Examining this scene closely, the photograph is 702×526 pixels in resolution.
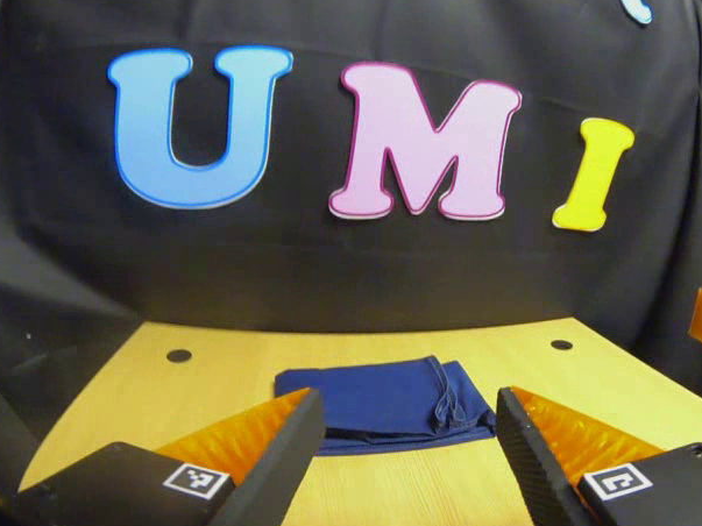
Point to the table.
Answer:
(388, 521)

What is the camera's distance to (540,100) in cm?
54.1

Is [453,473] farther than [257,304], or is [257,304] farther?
[257,304]

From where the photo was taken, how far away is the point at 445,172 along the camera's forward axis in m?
0.604

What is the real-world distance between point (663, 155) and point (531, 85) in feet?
1.399

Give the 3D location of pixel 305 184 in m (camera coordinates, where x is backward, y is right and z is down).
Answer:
(-0.599, -0.076, -0.142)

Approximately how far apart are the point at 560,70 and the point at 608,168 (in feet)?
0.867

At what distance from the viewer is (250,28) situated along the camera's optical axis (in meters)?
0.458

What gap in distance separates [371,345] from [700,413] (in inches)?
26.13

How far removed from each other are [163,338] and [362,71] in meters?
0.671

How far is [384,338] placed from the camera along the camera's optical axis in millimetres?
757

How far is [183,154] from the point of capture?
548mm

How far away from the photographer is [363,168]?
0.586 meters

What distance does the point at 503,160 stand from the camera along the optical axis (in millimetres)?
601

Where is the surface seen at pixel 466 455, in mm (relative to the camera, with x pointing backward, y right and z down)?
(-434, 139, 303)

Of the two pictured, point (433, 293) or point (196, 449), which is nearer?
point (196, 449)

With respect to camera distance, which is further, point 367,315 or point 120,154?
point 367,315

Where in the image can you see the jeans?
[388, 403]

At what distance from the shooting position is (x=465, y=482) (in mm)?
386
